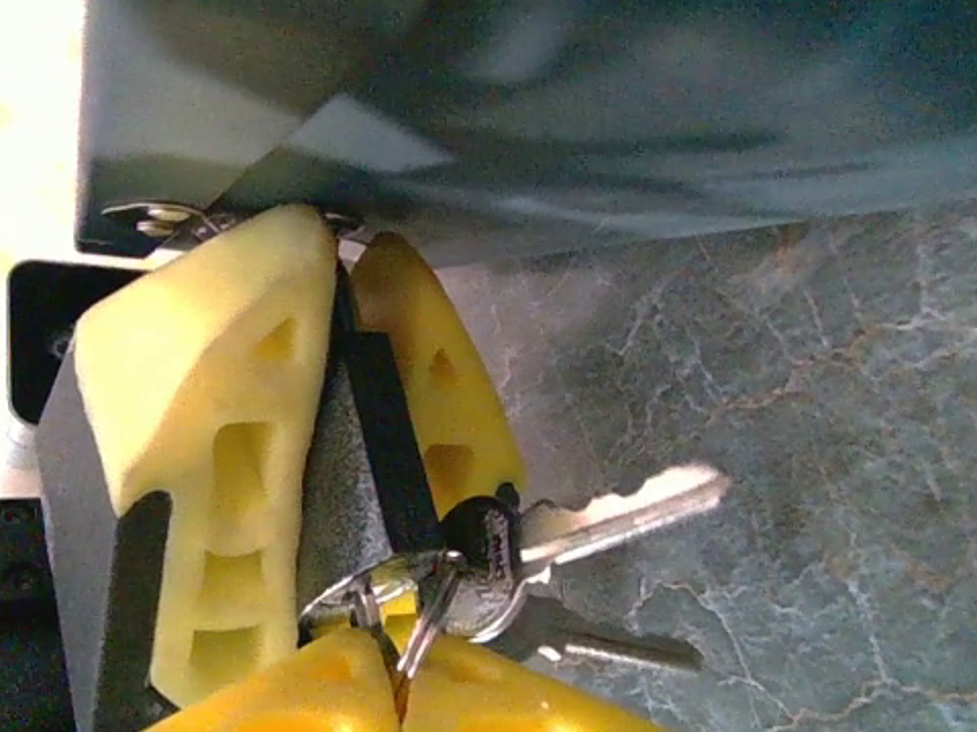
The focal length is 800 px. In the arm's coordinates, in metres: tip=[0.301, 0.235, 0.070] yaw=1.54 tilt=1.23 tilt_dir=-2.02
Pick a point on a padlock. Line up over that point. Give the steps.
Padlock: pixel (392, 449)
Spot straight below the gripper: (766, 608)
Gap right in the picture ≈ 0.001 m
Gap up in the picture ≈ 0.027 m
Picture right, in the arm's axes = (cos(yaw), sin(yaw)) = (cos(1.54), sin(1.54)) = (0.031, 1.000)
Picture up, in the arm's axes = (-sin(yaw), cos(yaw)) = (-1.000, 0.031)
Move = gap right * picture right + gap up * picture up = 0.001 * (0.031, 1.000) + 0.027 * (-1.000, 0.031) = (-0.027, 0.002) m
Target = tip + move = (0.301, 0.235) + (-0.027, 0.002) = (0.274, 0.237) m
Length of the move = sqrt((-0.027)^2 + 0.002^2) = 0.027 m
Already lined up (within 0.02 m)? 0.027 >= 0.02, so no
